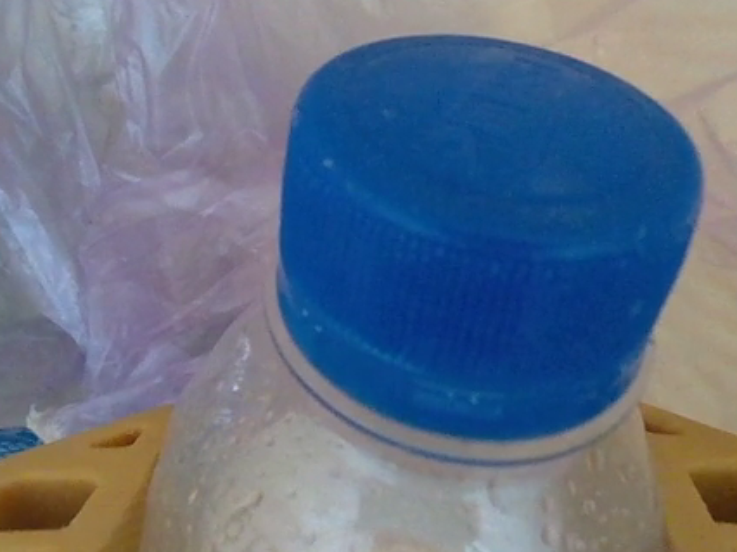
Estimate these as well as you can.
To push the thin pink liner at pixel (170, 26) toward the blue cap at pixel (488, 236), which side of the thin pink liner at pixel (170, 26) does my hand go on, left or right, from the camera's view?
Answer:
Left.
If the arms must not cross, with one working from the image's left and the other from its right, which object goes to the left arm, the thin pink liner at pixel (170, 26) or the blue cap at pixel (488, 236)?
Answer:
The thin pink liner.
